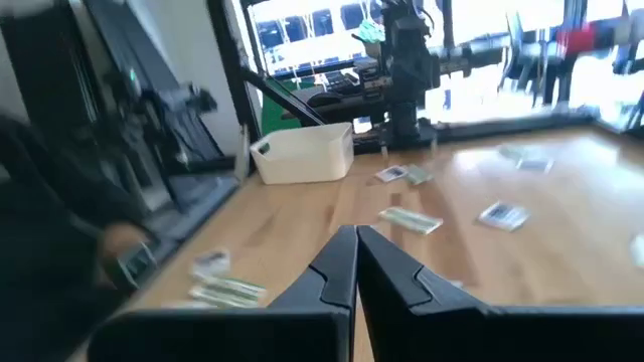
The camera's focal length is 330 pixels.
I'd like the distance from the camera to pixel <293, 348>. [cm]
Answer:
about 3.6 centimetres
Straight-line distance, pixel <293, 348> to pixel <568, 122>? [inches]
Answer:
about 32.6 inches
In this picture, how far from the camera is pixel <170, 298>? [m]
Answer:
about 0.397 metres
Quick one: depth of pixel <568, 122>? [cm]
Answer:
about 67.8 centimetres
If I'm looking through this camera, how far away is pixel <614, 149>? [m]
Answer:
about 0.540 metres
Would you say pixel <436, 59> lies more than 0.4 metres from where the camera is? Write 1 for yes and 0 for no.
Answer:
1
